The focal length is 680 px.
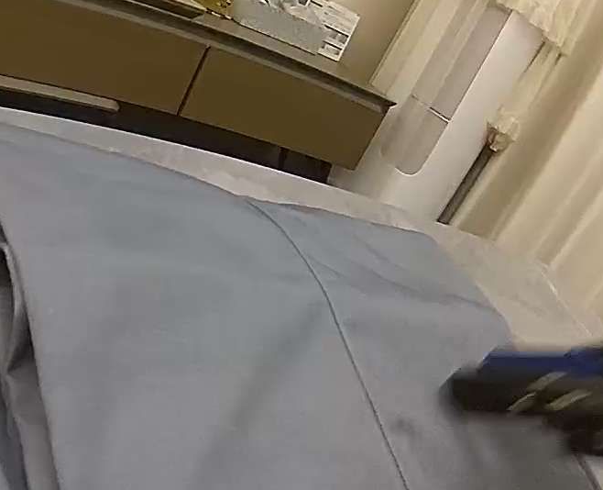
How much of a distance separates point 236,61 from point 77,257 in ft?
4.724

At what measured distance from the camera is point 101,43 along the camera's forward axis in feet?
4.481

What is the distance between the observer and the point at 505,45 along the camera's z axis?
180.0cm

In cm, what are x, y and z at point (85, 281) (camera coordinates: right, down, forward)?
(-5.8, 0.9, 17.8)

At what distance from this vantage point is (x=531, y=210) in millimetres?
1976

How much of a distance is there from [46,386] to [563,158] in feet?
6.497

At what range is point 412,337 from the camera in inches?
10.26

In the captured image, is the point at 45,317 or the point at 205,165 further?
the point at 205,165

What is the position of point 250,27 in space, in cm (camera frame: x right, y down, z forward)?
(-10.9, -58.3, 176.7)

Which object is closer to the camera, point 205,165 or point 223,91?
point 205,165

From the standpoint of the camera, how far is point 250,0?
1.741 meters

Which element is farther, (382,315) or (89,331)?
(382,315)

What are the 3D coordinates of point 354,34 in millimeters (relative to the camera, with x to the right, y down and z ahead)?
(182, -642, 2025)

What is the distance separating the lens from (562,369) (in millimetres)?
285

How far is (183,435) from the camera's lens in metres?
0.161

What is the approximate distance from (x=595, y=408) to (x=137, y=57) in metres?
1.339

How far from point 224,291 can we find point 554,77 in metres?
1.966

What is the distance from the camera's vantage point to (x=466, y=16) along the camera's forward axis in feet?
5.876

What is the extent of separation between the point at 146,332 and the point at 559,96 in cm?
199.0

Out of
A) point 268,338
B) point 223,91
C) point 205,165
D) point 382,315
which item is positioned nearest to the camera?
point 268,338

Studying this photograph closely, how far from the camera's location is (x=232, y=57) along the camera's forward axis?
1.547 metres

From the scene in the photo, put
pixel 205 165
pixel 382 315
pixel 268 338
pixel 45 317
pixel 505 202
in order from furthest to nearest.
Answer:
pixel 505 202, pixel 205 165, pixel 382 315, pixel 268 338, pixel 45 317

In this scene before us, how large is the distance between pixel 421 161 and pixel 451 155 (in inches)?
4.03
